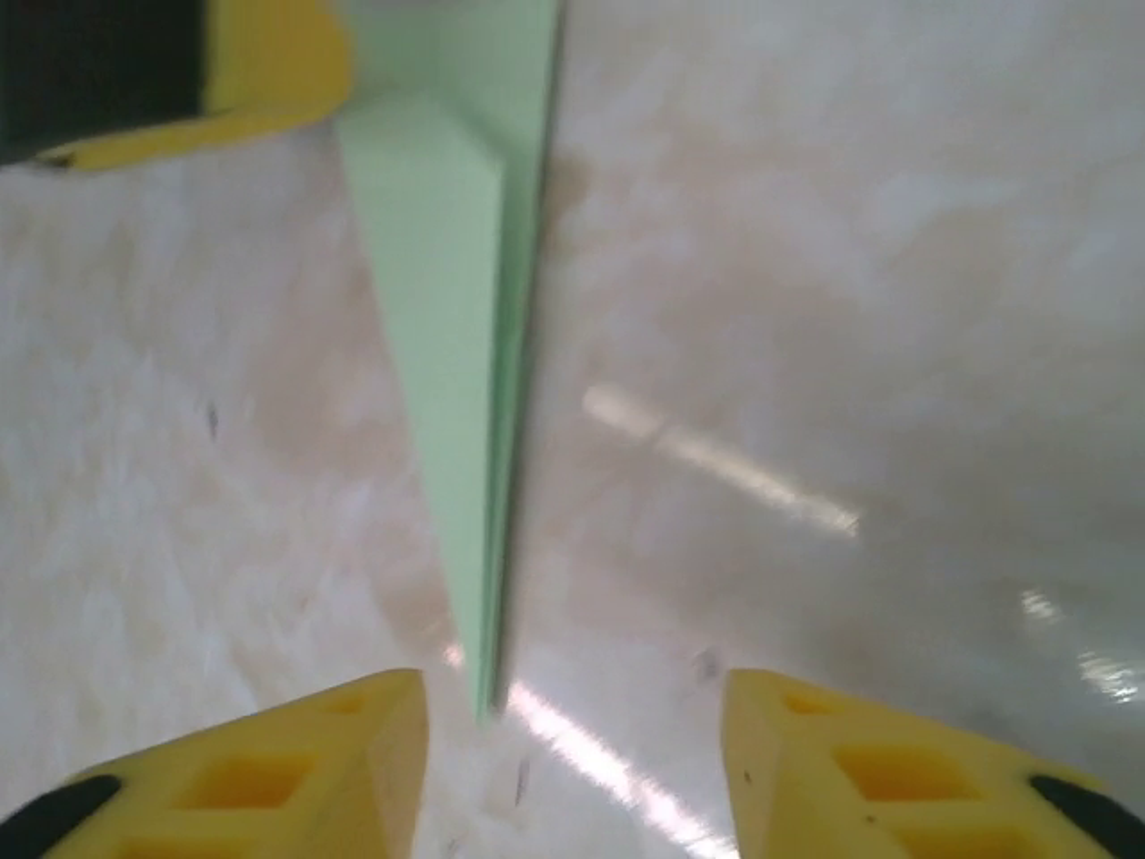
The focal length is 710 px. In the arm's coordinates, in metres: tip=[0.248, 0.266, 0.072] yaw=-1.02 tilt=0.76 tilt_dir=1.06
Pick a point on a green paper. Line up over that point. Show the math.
Green paper: pixel (442, 126)
Where the gripper would land: (703, 653)
Gap right in the picture: about -0.070 m
Gap up in the picture: about 0.145 m
Picture right, in the arm's axes = (cos(yaw), sin(yaw)) = (cos(-1.02), sin(-1.02)) = (0.523, -0.852)
Picture up, in the arm's axes = (-sin(yaw), cos(yaw)) = (0.852, 0.523)
Move = gap right * picture right + gap up * picture up = -0.070 * (0.523, -0.852) + 0.145 * (0.852, 0.523) = (0.087, 0.135) m
Target = tip + move = (0.248, 0.266) + (0.087, 0.135) = (0.335, 0.401) m
Length of the move = sqrt(0.087^2 + 0.135^2) = 0.161 m
Already lined up (within 0.02 m)? 0.161 >= 0.02, so no
